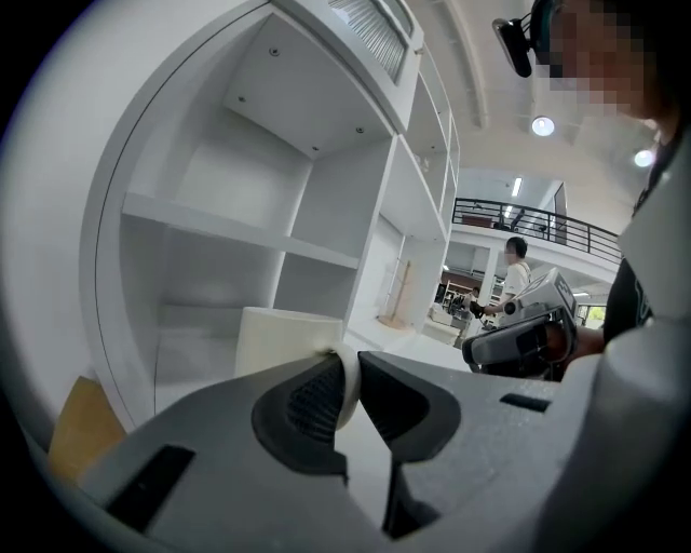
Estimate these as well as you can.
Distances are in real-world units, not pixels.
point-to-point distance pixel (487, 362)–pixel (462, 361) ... 63 cm.
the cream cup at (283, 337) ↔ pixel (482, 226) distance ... 540 cm.
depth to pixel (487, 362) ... 11 cm.
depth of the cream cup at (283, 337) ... 10 cm.
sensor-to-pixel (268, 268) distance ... 39 cm.
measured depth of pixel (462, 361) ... 55 cm.
